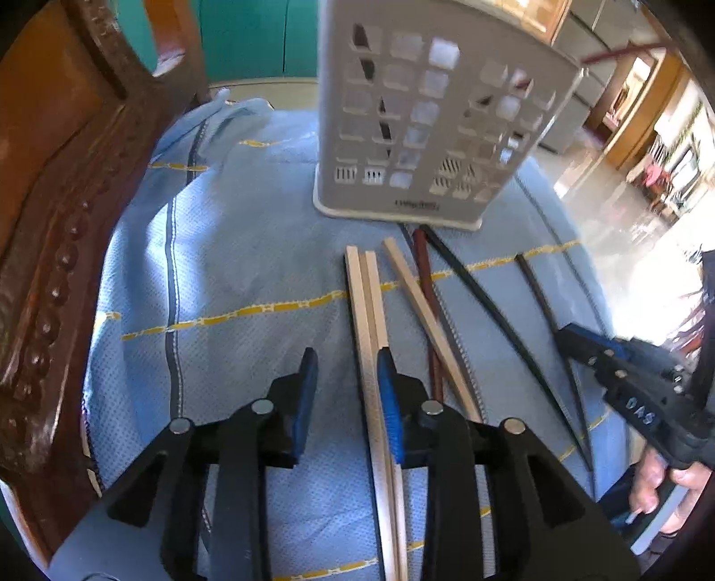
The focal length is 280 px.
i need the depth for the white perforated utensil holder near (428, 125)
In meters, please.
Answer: 0.122 m.
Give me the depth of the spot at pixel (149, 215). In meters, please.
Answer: 0.169 m.
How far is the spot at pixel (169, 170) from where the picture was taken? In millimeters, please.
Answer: 184 mm.
